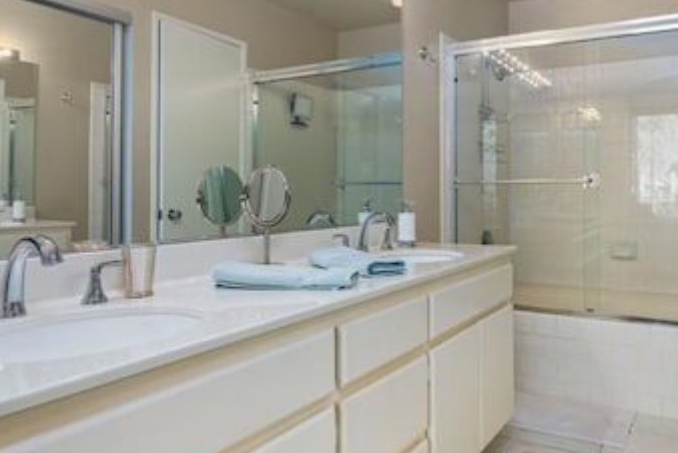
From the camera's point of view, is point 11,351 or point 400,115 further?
point 400,115

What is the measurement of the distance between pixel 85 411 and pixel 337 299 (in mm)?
588

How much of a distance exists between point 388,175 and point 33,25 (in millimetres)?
1547

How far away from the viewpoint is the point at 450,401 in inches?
71.8

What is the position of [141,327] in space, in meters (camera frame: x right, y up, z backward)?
(-0.40, -0.21, -1.26)

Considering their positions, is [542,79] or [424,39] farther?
[542,79]

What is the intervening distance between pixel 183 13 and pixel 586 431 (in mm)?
2290

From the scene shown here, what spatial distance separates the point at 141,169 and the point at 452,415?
1185 millimetres

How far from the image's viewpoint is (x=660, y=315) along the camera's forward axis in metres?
2.80

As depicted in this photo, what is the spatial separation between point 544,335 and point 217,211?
1900mm

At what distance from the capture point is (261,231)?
1.89m

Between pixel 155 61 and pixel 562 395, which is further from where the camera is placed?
pixel 562 395

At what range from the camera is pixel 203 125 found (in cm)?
175

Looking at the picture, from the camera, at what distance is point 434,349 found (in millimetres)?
1729

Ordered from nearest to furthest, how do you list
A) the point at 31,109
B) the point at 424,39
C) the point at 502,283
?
the point at 31,109
the point at 502,283
the point at 424,39

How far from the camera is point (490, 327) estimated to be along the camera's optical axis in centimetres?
216

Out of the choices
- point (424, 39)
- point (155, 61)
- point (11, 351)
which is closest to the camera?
point (11, 351)

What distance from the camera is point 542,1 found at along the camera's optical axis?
388 cm

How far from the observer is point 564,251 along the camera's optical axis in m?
3.43

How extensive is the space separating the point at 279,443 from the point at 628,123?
310 cm

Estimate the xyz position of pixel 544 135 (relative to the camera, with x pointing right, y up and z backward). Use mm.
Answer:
(1314, 581, -3514)

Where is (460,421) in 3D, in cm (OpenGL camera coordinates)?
(41, -64, -189)

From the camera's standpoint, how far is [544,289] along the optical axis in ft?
11.0
